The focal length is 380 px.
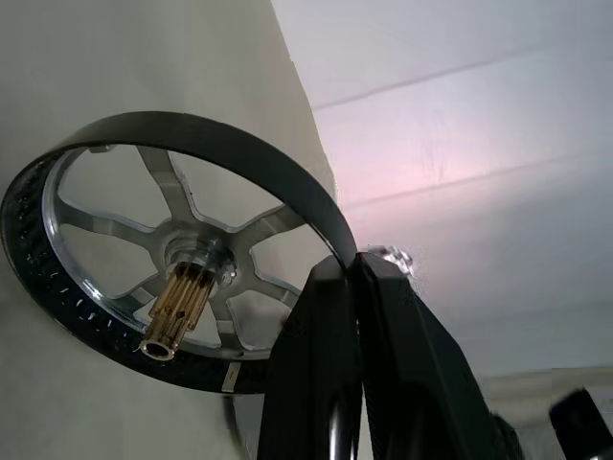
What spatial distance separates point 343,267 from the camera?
0.083 m

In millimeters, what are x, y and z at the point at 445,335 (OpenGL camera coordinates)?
(24, -18, -66)

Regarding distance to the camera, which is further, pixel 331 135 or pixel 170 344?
pixel 331 135

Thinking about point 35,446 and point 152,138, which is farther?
point 35,446

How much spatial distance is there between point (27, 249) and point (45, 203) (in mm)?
13

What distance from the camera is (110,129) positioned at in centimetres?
7.6

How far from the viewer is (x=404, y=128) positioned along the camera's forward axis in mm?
819

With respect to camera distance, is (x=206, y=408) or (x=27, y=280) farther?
(x=206, y=408)

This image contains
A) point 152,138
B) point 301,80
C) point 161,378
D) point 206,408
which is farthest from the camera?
point 301,80

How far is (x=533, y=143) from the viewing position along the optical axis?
0.855 m

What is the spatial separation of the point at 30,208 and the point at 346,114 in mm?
750

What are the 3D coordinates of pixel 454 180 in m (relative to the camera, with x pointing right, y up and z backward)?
(0.366, 0.136, -0.933)

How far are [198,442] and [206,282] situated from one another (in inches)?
4.56

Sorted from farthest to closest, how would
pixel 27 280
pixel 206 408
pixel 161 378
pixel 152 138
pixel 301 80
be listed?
pixel 301 80 → pixel 206 408 → pixel 161 378 → pixel 27 280 → pixel 152 138

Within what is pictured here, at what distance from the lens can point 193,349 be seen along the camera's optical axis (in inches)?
5.05

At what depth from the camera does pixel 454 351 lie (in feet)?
0.208

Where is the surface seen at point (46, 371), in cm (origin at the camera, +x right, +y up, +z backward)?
(-7.7, -4.0, -10.7)

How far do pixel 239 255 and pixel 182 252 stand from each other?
0.015m

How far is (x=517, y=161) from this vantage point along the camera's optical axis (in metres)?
0.891

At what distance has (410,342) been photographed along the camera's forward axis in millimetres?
63

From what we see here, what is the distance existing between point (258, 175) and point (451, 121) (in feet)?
2.753

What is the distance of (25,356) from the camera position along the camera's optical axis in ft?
0.336

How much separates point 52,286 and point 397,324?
0.325 feet
